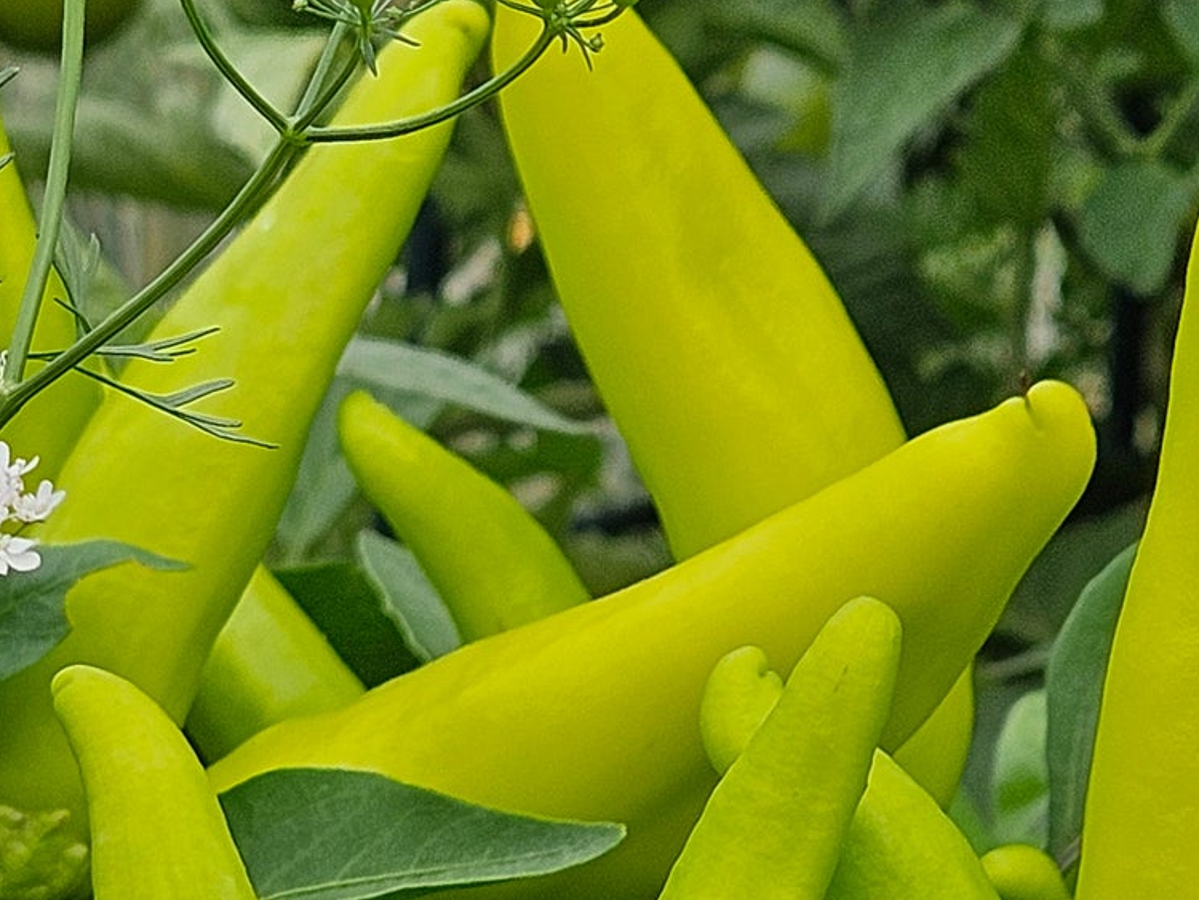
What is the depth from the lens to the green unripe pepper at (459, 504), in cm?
48.3
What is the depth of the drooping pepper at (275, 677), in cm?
49.3
